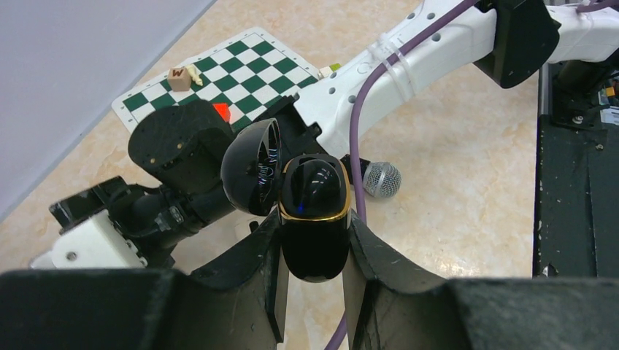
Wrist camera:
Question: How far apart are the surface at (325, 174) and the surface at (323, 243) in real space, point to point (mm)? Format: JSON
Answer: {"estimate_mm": 22}

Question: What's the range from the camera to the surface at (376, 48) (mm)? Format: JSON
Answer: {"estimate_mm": 278}

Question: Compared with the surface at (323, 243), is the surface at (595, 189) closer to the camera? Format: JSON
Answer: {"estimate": false}

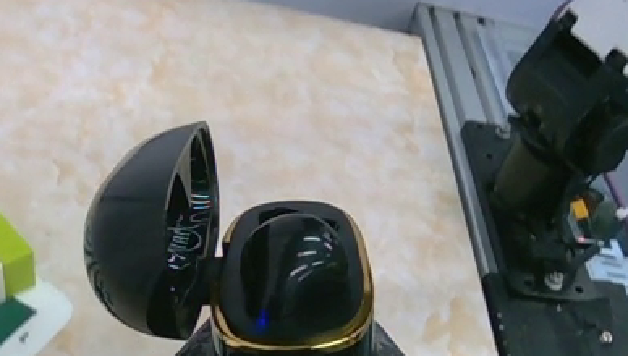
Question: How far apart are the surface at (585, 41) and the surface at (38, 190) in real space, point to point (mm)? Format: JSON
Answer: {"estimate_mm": 371}

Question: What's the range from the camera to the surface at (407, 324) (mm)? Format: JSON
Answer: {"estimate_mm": 458}

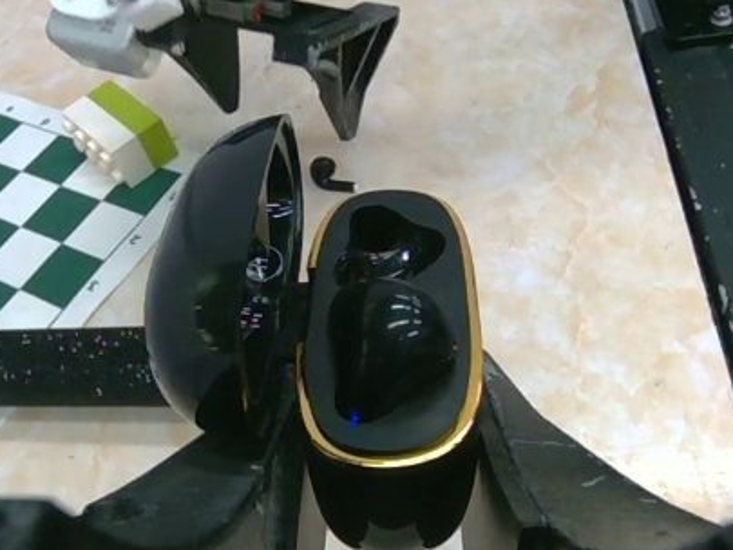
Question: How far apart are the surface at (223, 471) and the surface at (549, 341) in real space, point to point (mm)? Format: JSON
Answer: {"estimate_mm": 311}

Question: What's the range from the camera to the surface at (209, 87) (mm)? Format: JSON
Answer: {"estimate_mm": 458}

